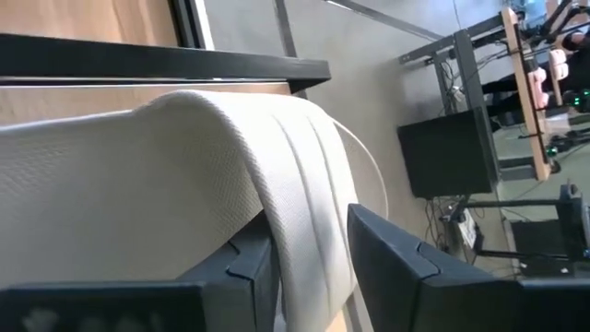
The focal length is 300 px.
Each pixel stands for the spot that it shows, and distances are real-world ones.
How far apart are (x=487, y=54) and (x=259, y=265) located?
2.90 metres

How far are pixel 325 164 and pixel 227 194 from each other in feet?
0.13

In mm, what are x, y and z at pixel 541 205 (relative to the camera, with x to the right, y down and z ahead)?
(1930, 311, 2316)

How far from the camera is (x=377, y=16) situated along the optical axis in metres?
2.44

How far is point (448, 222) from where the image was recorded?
274.0 centimetres

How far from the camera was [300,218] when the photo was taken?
0.318 ft

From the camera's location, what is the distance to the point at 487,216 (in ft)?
10.65

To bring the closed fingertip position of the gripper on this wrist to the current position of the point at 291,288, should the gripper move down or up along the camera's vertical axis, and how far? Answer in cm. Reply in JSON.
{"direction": "down", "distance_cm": 1.9}

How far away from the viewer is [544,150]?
2030mm

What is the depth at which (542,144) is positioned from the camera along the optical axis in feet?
6.64

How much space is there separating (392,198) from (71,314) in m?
2.28

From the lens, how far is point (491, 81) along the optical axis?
3032 millimetres

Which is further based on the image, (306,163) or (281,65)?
(281,65)

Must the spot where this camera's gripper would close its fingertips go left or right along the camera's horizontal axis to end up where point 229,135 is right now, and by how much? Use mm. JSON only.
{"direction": "left", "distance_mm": 30}

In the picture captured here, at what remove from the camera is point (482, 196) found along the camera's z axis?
9.375ft

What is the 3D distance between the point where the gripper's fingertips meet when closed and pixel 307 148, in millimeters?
25

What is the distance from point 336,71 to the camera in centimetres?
193.7

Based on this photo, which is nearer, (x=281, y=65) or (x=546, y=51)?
(x=281, y=65)

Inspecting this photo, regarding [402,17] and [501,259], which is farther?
[501,259]

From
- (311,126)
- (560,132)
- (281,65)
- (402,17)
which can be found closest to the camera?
(311,126)

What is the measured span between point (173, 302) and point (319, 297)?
78 millimetres

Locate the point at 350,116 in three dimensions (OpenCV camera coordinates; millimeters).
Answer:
(371, -319, 1972)

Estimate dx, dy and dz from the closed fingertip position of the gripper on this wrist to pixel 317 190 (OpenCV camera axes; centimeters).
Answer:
(-0.2, -1.0, -0.1)

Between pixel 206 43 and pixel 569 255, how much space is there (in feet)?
9.93

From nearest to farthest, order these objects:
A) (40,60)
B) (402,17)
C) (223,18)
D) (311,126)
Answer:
(40,60) → (311,126) → (223,18) → (402,17)

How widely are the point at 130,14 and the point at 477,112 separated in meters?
2.25

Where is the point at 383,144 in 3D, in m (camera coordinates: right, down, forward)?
(0.660, -0.155, 2.208)
